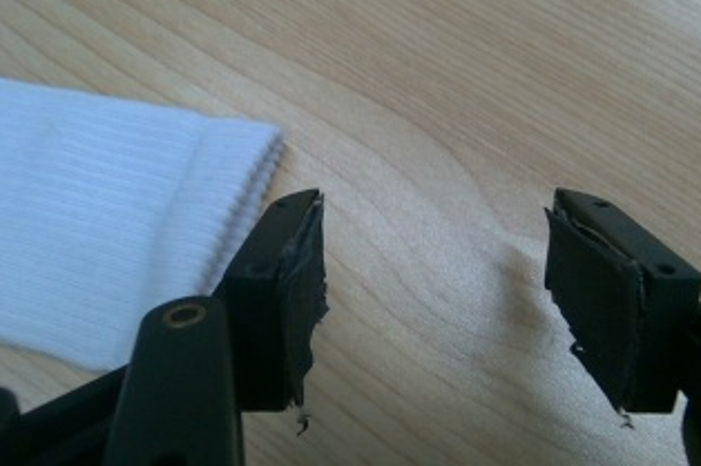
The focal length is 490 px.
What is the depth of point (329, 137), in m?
0.14
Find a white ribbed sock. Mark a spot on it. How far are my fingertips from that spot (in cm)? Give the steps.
Where the fingertips would meet: at (432, 226), depth ≈ 11.2 cm
White ribbed sock: at (94, 192), depth ≈ 13.4 cm
Forward = object depth - fingertip depth = 13.4 - 11.2 = 2.2 cm
Right of the fingertips ≈ -9.2 cm
Down from the fingertips ≈ -0.8 cm
Total distance = √(forward² + right² + down²) = √(2.2² + (-9.2)² + (-0.8)²) = 9.5 cm
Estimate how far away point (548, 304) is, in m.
0.12
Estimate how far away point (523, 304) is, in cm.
12.2
